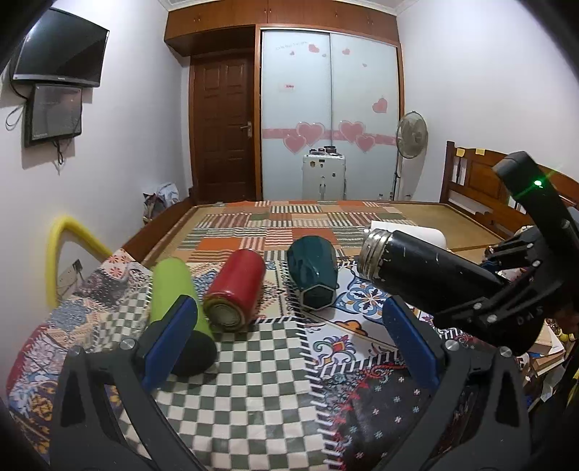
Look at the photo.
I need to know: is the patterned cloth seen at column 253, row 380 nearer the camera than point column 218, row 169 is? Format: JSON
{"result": true}
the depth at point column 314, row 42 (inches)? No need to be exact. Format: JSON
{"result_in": 64}
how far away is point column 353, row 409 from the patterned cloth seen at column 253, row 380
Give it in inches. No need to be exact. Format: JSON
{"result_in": 4}
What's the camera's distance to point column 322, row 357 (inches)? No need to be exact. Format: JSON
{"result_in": 8}
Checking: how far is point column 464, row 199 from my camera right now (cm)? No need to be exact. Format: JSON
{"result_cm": 127}
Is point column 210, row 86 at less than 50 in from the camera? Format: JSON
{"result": false}
